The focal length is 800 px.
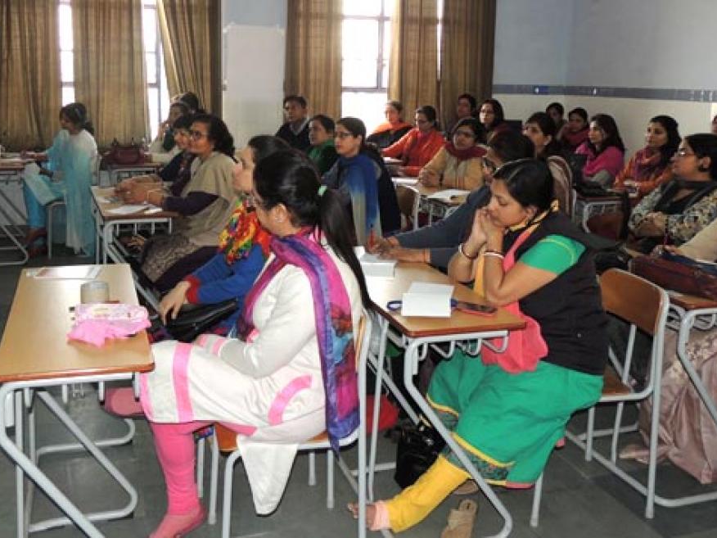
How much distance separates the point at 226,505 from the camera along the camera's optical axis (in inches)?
92.0

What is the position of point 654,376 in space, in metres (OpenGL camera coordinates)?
(1.03, -0.37, -2.84)

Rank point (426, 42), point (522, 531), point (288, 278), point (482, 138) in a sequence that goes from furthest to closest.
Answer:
point (426, 42) → point (482, 138) → point (522, 531) → point (288, 278)

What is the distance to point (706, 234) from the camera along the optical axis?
3.53m

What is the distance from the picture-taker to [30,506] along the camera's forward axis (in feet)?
8.81

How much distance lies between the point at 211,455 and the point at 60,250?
406 cm

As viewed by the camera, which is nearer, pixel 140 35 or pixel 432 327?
pixel 432 327

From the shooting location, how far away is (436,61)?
8517 millimetres

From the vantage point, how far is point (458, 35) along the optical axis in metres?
8.50

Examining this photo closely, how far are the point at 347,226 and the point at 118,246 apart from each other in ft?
9.20

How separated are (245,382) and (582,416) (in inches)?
81.7

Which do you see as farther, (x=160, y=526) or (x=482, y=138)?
(x=482, y=138)

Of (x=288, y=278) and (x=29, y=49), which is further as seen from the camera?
(x=29, y=49)

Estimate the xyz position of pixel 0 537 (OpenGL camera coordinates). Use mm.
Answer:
(-1145, -859, -2513)

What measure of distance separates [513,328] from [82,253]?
16.1 feet

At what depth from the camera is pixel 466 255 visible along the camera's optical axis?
9.43 feet

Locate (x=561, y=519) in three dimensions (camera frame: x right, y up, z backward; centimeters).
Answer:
(70, -86, -280)

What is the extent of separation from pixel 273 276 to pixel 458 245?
1494 millimetres

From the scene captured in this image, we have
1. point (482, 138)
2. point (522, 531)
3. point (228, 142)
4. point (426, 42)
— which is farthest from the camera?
point (426, 42)

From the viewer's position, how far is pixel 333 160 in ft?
18.0

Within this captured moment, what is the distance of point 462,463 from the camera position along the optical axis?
2453mm

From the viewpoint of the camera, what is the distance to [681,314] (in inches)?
109

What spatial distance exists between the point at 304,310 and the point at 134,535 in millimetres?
1079
